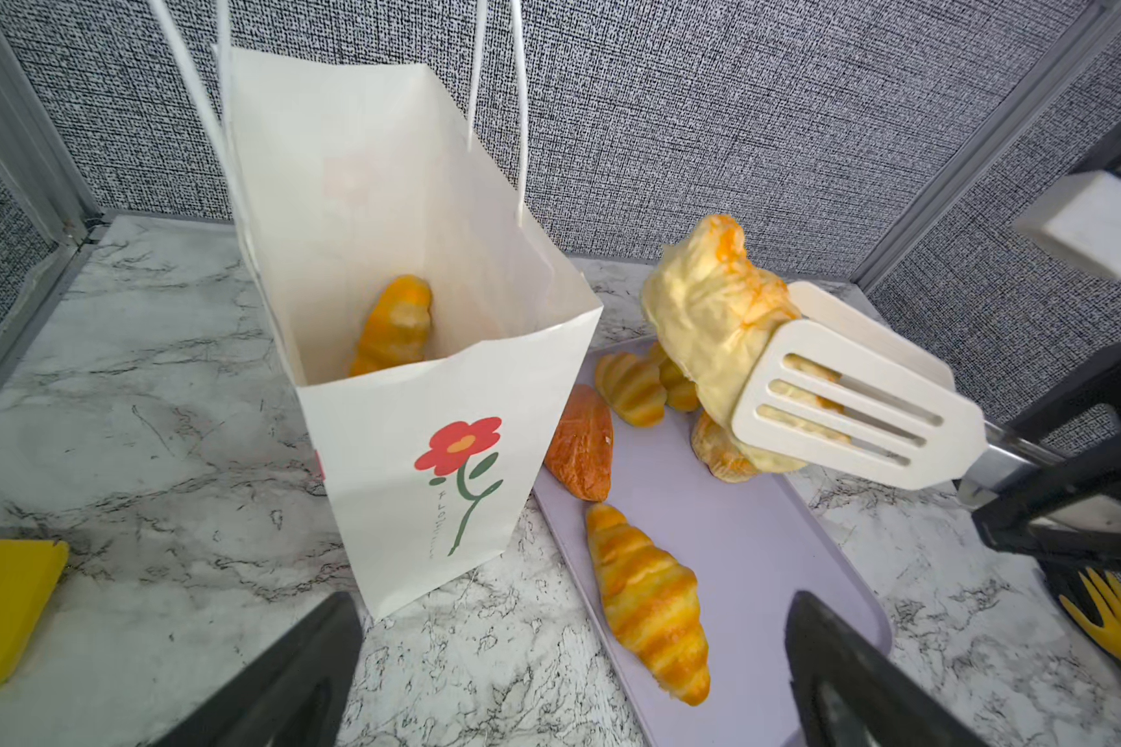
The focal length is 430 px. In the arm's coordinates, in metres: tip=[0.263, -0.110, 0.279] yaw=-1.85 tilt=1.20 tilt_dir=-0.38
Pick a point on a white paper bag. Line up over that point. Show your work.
White paper bag: at (370, 197)
Where the gripper would land: (457, 728)
Error right in the image ~ -0.116 m
Error up in the image ~ 0.260 m
Image right, in the arm's axes = (cos(yaw), sin(yaw)) = (cos(-1.85), sin(-1.85)) = (-0.276, -0.961)
Image up, in the arm's axes = (-sin(yaw), cos(yaw)) = (0.961, -0.276)
Move = error right * image right + error up * image up = -0.116 * (-0.276, -0.961) + 0.260 * (0.961, -0.276) = (0.282, 0.040) m
Goal = tip + move = (0.263, -0.110) + (0.282, 0.040) = (0.545, -0.070) m
Length of the move = sqrt(0.282**2 + 0.040**2) = 0.285 m
Lined up before moving (within 0.02 m)? 0.285 >= 0.02, so no
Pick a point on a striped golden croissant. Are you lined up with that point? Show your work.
Striped golden croissant: at (647, 586)
Where the gripper would land: (457, 728)
Error right in the image ~ 0.128 m
Error up in the image ~ 0.079 m
Image right, in the arm's axes = (cos(yaw), sin(yaw)) = (cos(-1.85), sin(-1.85)) = (-0.276, -0.961)
Image up, in the arm's axes = (-sin(yaw), cos(yaw)) = (0.961, -0.276)
Move = error right * image right + error up * image up = 0.128 * (-0.276, -0.961) + 0.079 * (0.961, -0.276) = (0.041, -0.145) m
Goal = tip + move = (0.263, -0.110) + (0.041, -0.145) = (0.304, -0.255) m
Length of the move = sqrt(0.041**2 + (-0.145)**2) = 0.151 m
Lined up (within 0.02 m)? 0.151 >= 0.02, so no
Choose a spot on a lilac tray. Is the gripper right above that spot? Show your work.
Lilac tray: at (741, 532)
Where the gripper would land: (457, 728)
Error right in the image ~ 0.257 m
Error up in the image ~ 0.148 m
Image right, in the arm's axes = (cos(yaw), sin(yaw)) = (cos(-1.85), sin(-1.85)) = (-0.276, -0.961)
Image up, in the arm's axes = (-sin(yaw), cos(yaw)) = (0.961, -0.276)
Move = error right * image right + error up * image up = 0.257 * (-0.276, -0.961) + 0.148 * (0.961, -0.276) = (0.071, -0.288) m
Goal = tip + move = (0.263, -0.110) + (0.071, -0.288) = (0.334, -0.398) m
Length of the move = sqrt(0.071**2 + (-0.288)**2) = 0.297 m
Lined up (within 0.02 m)? 0.297 >= 0.02, so no
